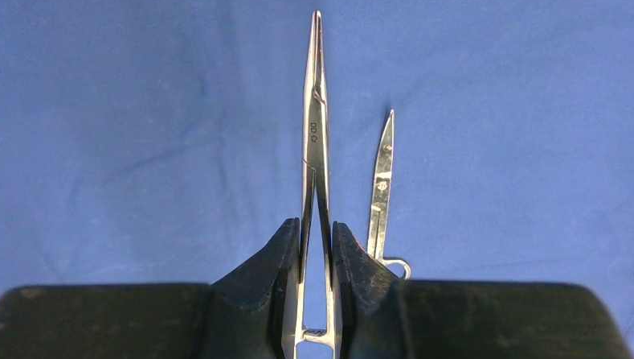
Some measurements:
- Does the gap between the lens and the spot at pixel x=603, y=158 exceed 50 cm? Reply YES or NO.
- NO
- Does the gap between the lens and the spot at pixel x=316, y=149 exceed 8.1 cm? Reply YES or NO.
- YES
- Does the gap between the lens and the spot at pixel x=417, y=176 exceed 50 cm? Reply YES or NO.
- NO
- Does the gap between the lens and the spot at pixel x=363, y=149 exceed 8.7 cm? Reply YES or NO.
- YES
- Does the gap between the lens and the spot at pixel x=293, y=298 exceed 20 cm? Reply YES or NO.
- NO
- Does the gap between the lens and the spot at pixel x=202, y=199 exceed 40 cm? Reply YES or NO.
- NO
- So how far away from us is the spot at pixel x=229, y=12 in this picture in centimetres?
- approximately 16 cm
